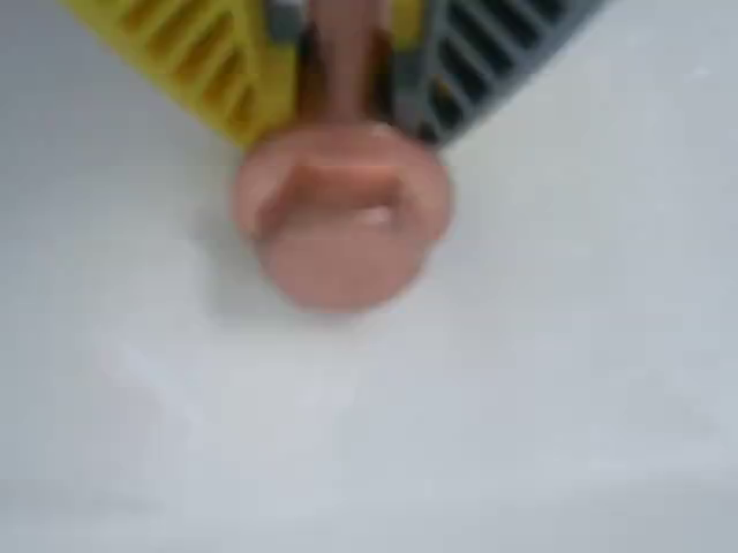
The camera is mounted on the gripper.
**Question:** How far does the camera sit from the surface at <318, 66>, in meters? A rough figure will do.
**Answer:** ~0.09 meters.

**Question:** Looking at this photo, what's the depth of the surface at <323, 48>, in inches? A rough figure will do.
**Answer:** ~3 inches.

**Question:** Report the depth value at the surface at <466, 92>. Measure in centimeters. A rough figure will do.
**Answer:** ~8 centimeters.

